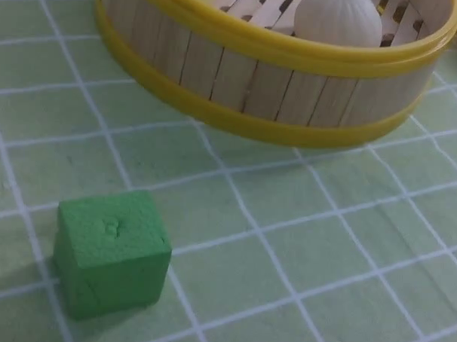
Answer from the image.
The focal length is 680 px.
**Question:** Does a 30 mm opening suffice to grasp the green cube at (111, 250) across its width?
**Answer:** no

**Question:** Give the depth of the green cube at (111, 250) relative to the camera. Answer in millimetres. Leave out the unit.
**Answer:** 250

